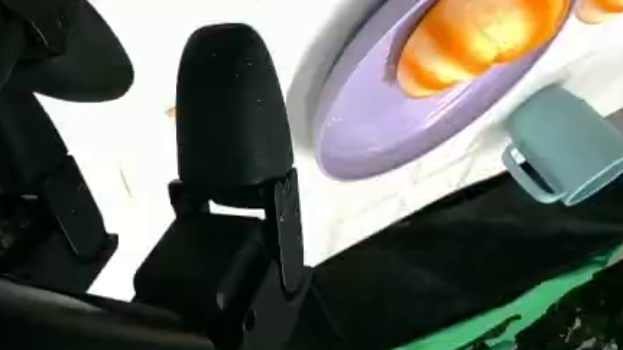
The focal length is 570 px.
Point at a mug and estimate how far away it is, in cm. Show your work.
Pixel: (577, 152)
Edge pixels: (514, 110), (603, 187)
Span in pixels = sqrt((603 - 514)**2 + (187 - 110)**2) = 118 px
True span ~ 11.1 cm
Depth = focal length * true span / span in pixels = 570 * 11.1 / 118 = 53.6 cm
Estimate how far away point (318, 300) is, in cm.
97.7
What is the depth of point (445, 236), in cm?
102.7
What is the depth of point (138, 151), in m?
0.310
